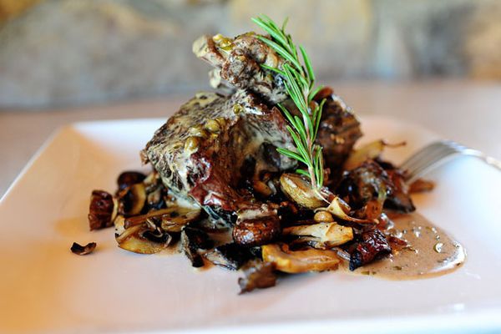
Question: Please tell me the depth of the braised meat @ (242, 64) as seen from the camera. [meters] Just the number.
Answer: 0.420

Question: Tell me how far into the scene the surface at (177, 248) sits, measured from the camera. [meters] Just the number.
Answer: 0.416

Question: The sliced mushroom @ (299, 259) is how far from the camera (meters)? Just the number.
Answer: 0.388

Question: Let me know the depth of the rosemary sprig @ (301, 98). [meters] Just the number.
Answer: 0.422

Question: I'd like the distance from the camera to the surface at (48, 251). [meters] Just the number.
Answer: 0.405

